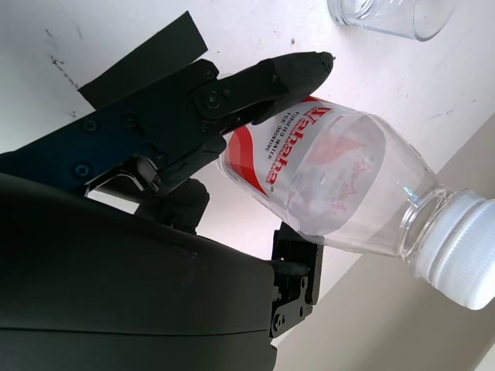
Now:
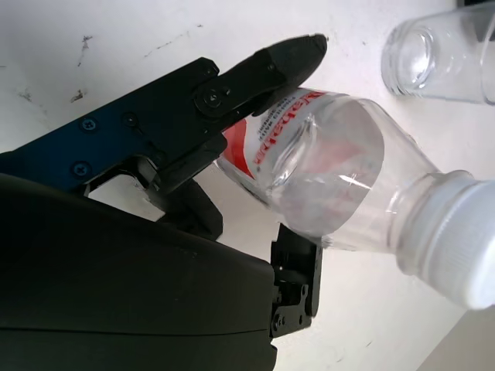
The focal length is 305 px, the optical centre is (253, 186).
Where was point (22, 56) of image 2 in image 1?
out of view
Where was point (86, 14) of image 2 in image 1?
out of view
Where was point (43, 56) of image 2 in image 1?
out of view
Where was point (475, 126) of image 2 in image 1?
[408, 60]
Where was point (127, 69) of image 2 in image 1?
out of view
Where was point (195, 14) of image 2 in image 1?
out of view
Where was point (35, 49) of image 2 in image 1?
out of view
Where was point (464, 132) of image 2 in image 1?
[398, 66]
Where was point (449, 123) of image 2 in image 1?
[386, 56]
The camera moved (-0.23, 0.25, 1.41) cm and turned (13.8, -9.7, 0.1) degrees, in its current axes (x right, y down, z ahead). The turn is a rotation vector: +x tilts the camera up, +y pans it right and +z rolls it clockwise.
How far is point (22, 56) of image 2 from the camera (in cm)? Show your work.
Same point in image 1: out of view, so can't triangulate
Depth ≈ 15.8 cm
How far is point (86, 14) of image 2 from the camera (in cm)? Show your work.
Same point in image 1: out of view, so can't triangulate
Depth ≈ 16.6 cm
